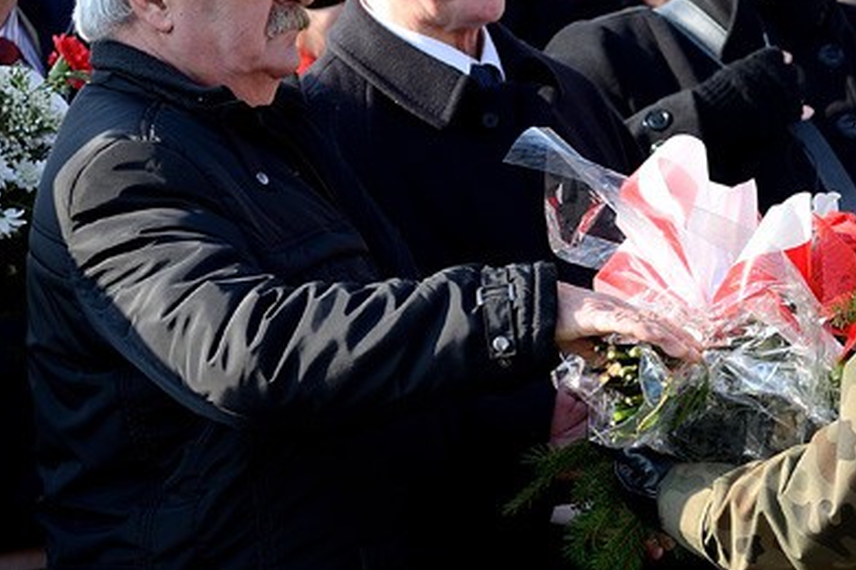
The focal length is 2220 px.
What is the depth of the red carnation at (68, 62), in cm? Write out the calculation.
Edges: (68, 33), (68, 89)
Actual span ≈ 11.1 cm
Span in the image = 89 - 33 = 56 px
Depth = focal length × actual span / span in the image = 2220 × 11.1 / 56 = 440.0 cm
